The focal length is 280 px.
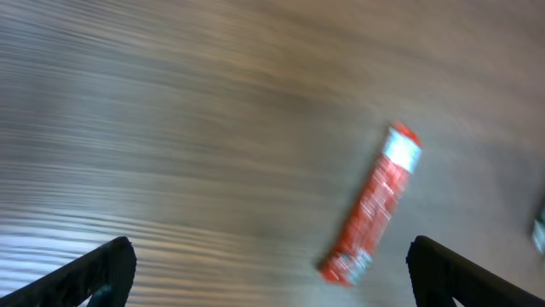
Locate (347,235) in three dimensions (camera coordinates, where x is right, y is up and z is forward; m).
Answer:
(0.068, -0.074, 0.252)

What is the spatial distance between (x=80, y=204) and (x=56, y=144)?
45mm

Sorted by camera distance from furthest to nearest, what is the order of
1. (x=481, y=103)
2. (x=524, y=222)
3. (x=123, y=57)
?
(x=524, y=222)
(x=481, y=103)
(x=123, y=57)

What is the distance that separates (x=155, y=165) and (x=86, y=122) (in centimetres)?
5.5

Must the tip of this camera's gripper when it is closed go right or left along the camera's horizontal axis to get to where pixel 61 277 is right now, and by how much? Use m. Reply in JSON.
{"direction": "left", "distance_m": 0.050}

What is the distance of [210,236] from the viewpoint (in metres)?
0.224

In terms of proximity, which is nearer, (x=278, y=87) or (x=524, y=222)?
(x=278, y=87)

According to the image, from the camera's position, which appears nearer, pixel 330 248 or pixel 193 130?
pixel 193 130

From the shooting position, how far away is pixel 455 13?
0.794 ft

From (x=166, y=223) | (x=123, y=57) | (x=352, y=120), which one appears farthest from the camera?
(x=352, y=120)

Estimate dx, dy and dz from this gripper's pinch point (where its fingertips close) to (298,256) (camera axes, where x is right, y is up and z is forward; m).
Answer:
(0.024, -0.057, 0.149)

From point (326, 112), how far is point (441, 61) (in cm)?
11.9

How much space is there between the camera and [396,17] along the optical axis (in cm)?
23.0

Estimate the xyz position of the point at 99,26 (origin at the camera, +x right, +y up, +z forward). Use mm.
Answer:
(-117, 86, 184)

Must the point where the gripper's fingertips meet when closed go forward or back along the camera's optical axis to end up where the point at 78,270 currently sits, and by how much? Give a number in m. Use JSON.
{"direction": "back", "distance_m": 0.026}

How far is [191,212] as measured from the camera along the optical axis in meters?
0.217

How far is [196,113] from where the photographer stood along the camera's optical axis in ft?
0.679

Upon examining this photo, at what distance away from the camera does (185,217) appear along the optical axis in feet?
0.712

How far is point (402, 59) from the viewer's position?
23.7 centimetres

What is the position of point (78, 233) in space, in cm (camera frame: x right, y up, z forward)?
(-14.3, -5.8, 20.1)

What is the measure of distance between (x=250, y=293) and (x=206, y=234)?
0.224ft

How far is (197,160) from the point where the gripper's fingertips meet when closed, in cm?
13.3

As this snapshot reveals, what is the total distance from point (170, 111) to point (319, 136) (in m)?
0.119

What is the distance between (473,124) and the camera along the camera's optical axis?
0.264 meters

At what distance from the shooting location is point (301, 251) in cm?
24.4

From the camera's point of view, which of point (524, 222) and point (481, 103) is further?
point (524, 222)

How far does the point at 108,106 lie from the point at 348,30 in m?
0.192
